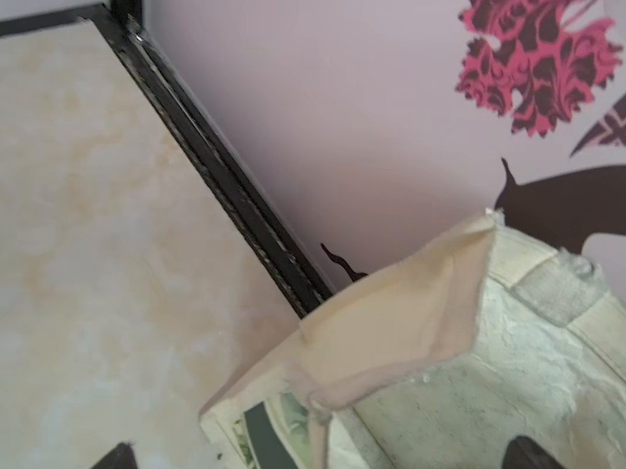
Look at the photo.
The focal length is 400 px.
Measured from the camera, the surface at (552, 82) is 20.4 cm away.
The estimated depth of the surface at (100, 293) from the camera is 34.0 cm.
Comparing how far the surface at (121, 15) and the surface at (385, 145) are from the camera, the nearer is the surface at (385, 145).
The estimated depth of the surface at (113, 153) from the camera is 39.5 cm.
